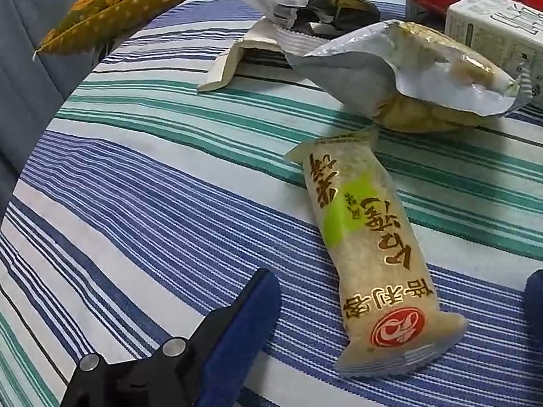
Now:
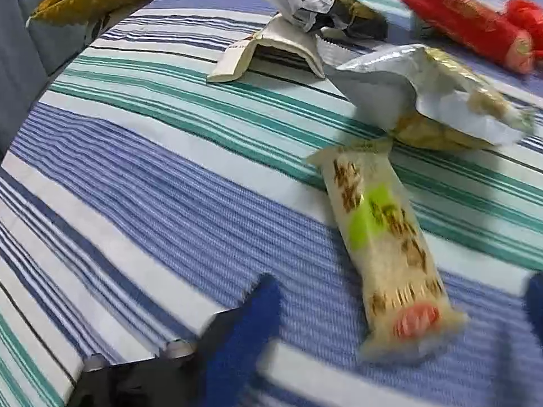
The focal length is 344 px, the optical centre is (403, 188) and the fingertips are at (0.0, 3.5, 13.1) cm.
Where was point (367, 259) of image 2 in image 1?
[341, 259]
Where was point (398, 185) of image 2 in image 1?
[383, 175]
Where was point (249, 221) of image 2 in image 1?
[233, 225]
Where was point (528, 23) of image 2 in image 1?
out of view
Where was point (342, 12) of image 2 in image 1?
[325, 5]
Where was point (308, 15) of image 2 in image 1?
[288, 11]
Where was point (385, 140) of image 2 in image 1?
[370, 128]
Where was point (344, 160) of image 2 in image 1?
[320, 152]
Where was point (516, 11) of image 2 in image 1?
out of view
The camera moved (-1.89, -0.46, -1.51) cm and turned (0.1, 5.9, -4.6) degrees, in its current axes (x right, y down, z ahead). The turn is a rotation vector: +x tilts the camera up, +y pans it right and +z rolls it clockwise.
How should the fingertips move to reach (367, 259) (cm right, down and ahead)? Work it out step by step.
Match in image 1: (341, 259)
Lens distortion: small
Without the rotation = (341, 259) rotated by (-0.1, -5.9, 4.6) degrees = (298, 255)
Shift in x = 298 - 367 = -69 px
Pixels from centre = 298 - 403 = -105 px
Depth = (focal length · move right - pixels from centre · move ahead) / shift = (344 · (-1.89) - (-105) · (-1.51)) / (-69) = (-650.16 - 158.55) / (-69) = -808.71 / (-69) = 11.7 cm
Right of the camera = (x - centre x) · depth / focal length = (367 - 403) · 11.7 / 344 = -1.2 cm
Down from the camera = (y - centre y) · depth / focal length = (259 - 188) · 11.7 / 344 = 2.4 cm
From the fingertips = (right, down, depth) - fingertips = (-1.2, 2.4, 11.7) - (0.0, 3.5, 13.1) = (-1.2, -1.1, -1.4) cm
Would the fingertips close on that exact spot? maybe
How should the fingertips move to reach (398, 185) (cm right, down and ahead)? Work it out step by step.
Match in image 1: (383, 175)
Lens distortion: small
Without the rotation = (383, 175) rotated by (-0.1, -5.9, 4.6) degrees = (348, 172)
Shift in x = 348 - 398 = -50 px
Pixels from centre = 348 - 403 = -55 px
Depth = (focal length · move right - pixels from centre · move ahead) / shift = (344 · (-1.89) - (-55) · (-1.51)) / (-50) = (-650.16 - 83.05) / (-50) = -733.21 / (-50) = 14.7 cm
Right of the camera = (x - centre x) · depth / focal length = (398 - 403) · 14.7 / 344 = -0.2 cm
Down from the camera = (y - centre y) · depth / focal length = (185 - 188) · 14.7 / 344 = -0.1 cm
From the fingertips = (right, down, depth) - fingertips = (-0.2, -0.1, 14.7) - (0.0, 3.5, 13.1) = (-0.2, -3.6, 1.6) cm
Would the fingertips close on that exact spot? no
